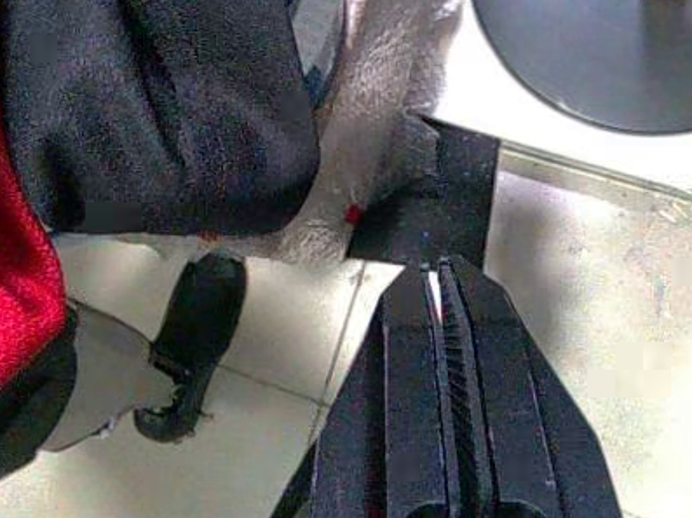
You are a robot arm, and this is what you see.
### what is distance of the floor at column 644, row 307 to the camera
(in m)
0.659 m

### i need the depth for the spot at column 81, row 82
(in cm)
15.1 cm

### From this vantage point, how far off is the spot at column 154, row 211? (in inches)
6.6 in

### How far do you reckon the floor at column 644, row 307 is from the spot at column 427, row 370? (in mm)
640 mm

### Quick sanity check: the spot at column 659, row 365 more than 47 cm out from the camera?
yes

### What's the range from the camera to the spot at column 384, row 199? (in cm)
67.8 cm

